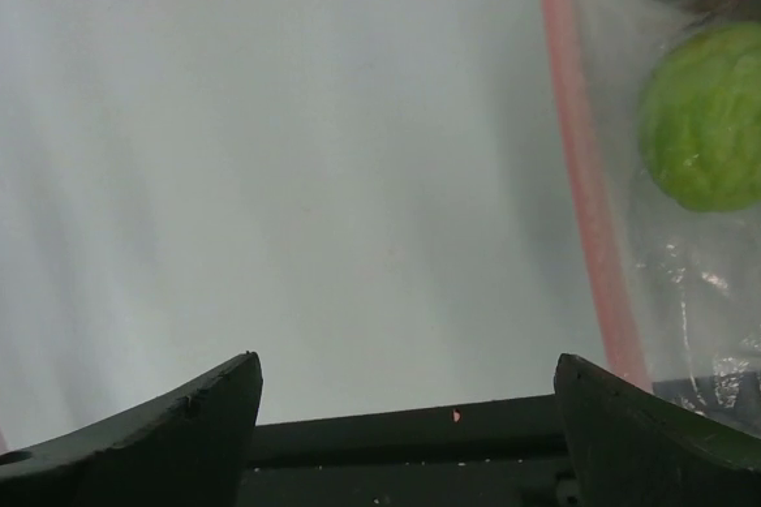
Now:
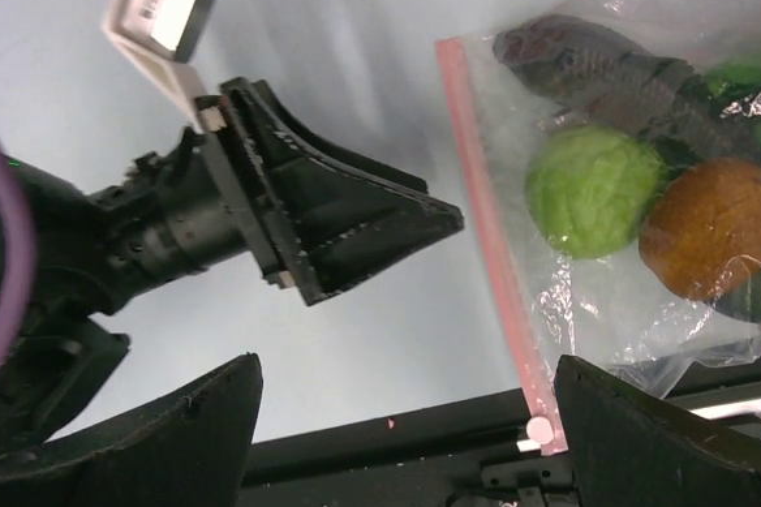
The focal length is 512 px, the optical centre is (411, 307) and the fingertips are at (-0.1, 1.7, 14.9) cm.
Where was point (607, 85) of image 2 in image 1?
out of view
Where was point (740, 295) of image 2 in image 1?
out of view
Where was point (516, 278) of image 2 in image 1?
[614, 235]
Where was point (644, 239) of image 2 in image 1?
out of view
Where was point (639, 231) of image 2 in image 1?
out of view
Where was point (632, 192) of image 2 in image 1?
out of view
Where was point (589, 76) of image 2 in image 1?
out of view
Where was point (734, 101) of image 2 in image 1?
out of view
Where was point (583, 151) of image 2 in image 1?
[720, 50]
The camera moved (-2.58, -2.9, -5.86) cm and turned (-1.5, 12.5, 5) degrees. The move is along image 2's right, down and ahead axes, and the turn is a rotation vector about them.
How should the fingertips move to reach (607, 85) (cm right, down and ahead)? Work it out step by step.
Same point in image 1: out of view, so can't triangulate
Depth ≈ 26.7 cm
Right of the camera ≈ 10.4 cm
Down from the camera ≈ -11.7 cm
Offset = (right, down, depth) - fingertips = (10.4, -11.7, 26.7) - (-0.1, 1.7, 14.9) = (10.5, -13.4, 11.8) cm
Between the fingers? no
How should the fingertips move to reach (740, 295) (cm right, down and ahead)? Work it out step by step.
Same point in image 1: out of view, so can't triangulate
Depth ≈ 24.4 cm
Right of the camera ≈ 15.9 cm
Down from the camera ≈ -0.6 cm
Offset = (right, down, depth) - fingertips = (15.9, -0.6, 24.4) - (-0.1, 1.7, 14.9) = (16.0, -2.3, 9.5) cm
Between the fingers? no
